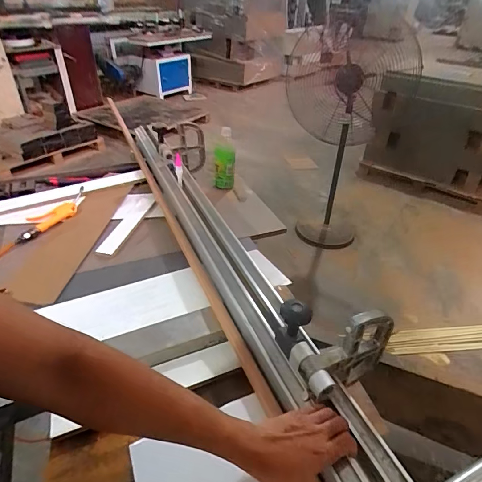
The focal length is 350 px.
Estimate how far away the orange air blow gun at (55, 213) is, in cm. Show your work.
Opposite edges: (15, 240), (84, 198)
Physical size ≈ 23.3 cm
Size in the image = √((84 - 15)² + (240 - 198)²) = 81 px
Distance = focal length · physical size / size in the image = 350 · 23.3 / 81 = 100.7 cm
